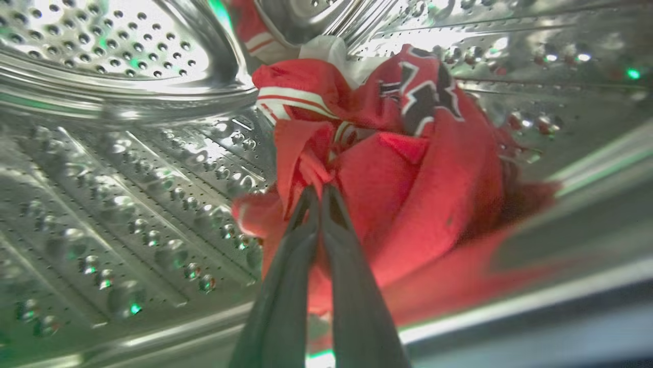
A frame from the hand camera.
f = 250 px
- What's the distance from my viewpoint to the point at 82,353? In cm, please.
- The point at 82,353 is at a depth of 10.5 centimeters.
